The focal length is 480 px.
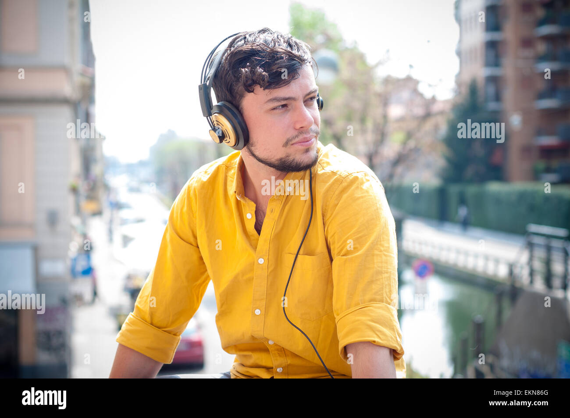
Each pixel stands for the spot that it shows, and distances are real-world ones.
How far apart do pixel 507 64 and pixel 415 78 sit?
12.3 metres

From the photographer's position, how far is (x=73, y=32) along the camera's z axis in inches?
330

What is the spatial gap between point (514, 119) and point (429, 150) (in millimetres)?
10536

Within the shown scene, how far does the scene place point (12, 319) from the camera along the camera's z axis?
27.3 ft

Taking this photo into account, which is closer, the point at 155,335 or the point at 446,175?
the point at 155,335

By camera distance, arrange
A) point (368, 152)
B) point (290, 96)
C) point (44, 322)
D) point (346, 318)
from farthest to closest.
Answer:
point (44, 322), point (368, 152), point (290, 96), point (346, 318)

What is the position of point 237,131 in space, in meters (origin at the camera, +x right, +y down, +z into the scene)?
(-0.10, -0.17, 1.05)

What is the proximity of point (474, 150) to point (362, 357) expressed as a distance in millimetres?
16970

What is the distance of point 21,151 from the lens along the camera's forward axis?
8.26 m

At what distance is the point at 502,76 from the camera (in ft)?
56.5

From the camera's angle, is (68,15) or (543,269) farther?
(68,15)

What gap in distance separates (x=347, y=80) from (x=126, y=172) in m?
3.68

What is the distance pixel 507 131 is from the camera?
16938 millimetres

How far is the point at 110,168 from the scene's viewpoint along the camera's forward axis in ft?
25.8

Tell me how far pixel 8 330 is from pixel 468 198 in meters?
13.8

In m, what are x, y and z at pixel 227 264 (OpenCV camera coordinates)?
(-0.13, 0.12, 1.04)

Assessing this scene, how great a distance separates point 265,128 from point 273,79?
105 millimetres

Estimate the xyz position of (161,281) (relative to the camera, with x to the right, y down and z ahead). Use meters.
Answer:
(-0.28, 0.17, 1.10)

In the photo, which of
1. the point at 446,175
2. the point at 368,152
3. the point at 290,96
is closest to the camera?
the point at 290,96

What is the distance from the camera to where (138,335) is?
3.47 feet

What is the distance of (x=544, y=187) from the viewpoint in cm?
1332

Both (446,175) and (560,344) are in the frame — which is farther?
(446,175)

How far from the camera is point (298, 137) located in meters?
0.98
